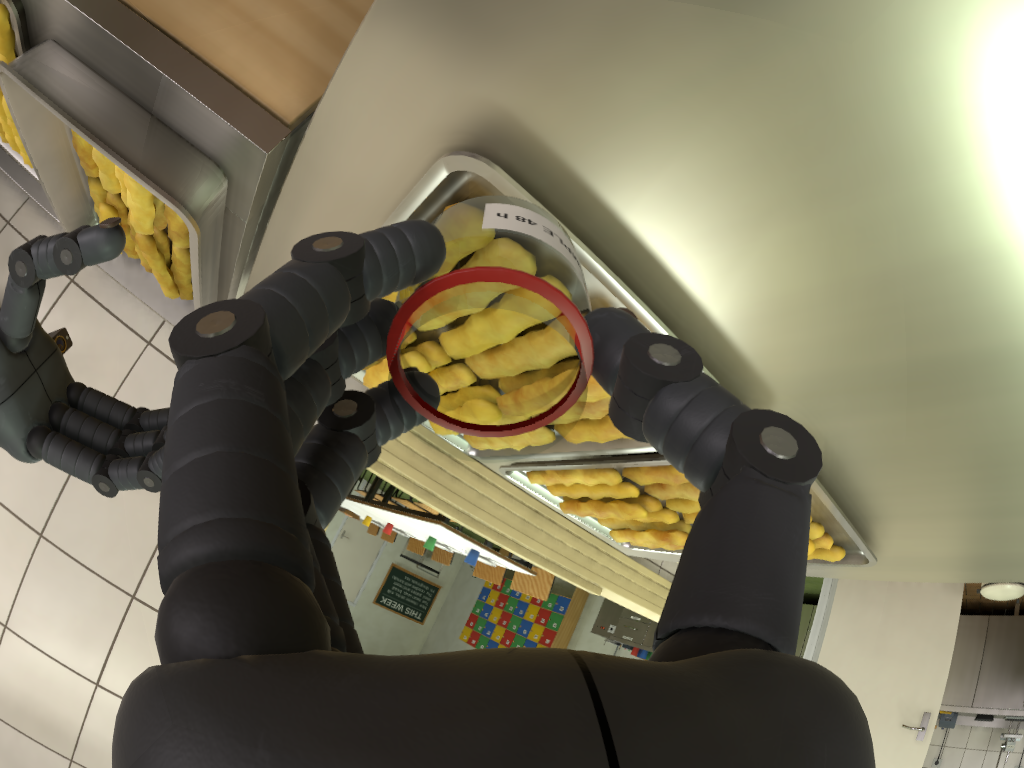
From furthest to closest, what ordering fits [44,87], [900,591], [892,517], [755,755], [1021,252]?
[900,591]
[892,517]
[44,87]
[1021,252]
[755,755]

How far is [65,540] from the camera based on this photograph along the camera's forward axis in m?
0.582

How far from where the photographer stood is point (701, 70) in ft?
0.587

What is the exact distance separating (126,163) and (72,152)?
1.017 ft

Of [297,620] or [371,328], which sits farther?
[371,328]

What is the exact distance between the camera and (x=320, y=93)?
13.52 inches

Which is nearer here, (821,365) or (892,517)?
(821,365)

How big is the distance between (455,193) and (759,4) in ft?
0.718

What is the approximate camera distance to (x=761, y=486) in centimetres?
8.0

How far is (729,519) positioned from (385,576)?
895.6 centimetres

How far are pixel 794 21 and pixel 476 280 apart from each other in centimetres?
17.2

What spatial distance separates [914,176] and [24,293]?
430mm

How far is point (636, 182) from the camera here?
9.85 inches

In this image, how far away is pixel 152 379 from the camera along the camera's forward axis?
71.8 centimetres

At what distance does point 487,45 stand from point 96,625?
0.990 metres

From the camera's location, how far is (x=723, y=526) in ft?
0.251

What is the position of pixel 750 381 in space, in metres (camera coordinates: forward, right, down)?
(0.352, 0.181, -0.002)

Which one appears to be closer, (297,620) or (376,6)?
(297,620)

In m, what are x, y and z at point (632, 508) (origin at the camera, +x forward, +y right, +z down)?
(0.622, 0.155, 0.161)

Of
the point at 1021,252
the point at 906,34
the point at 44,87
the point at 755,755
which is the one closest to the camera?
the point at 755,755

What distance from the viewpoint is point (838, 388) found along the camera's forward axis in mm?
309

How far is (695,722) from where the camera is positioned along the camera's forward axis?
0.031 m

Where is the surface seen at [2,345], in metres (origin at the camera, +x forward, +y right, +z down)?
(0.168, -0.271, -0.020)
